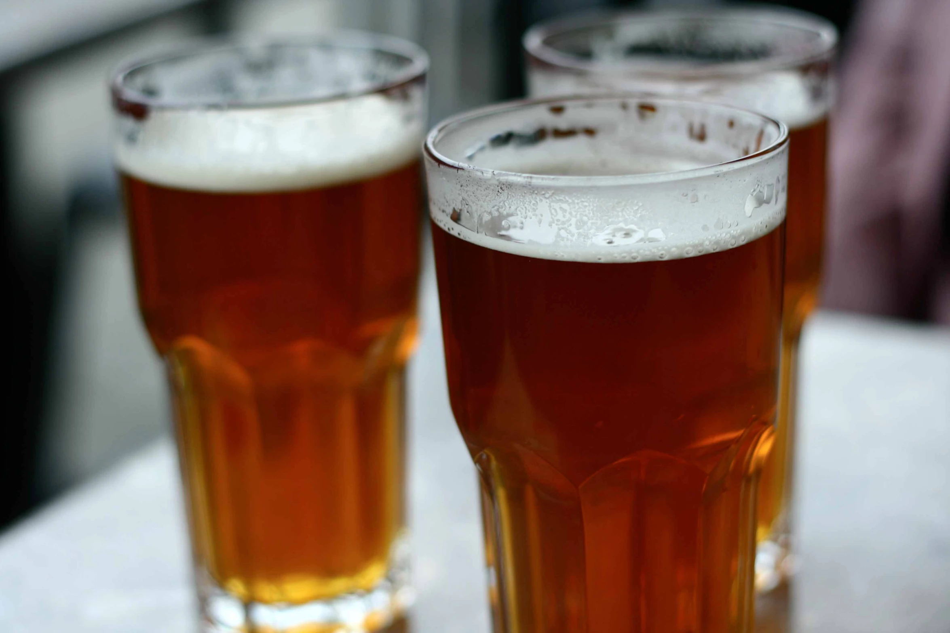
Input: Who's closer to the camera, the point at <61, 533> or the glass rim at <596, 180>?
Output: the glass rim at <596, 180>
Input: The point at <283, 47> — depth in millimeters?
Output: approx. 560 millimeters
Input: distance from camera to the point at <117, 531> in millimeters?
Output: approx. 610 millimeters
Input: Could you tell me how far apart the glass rim at <596, 180> and the point at <476, 274> really are in millimeters?
Output: approx. 43 millimeters
Input: What distance is there between the point at <283, 47> and the point at <61, 533> in millimeters?
Output: approx. 184 millimeters
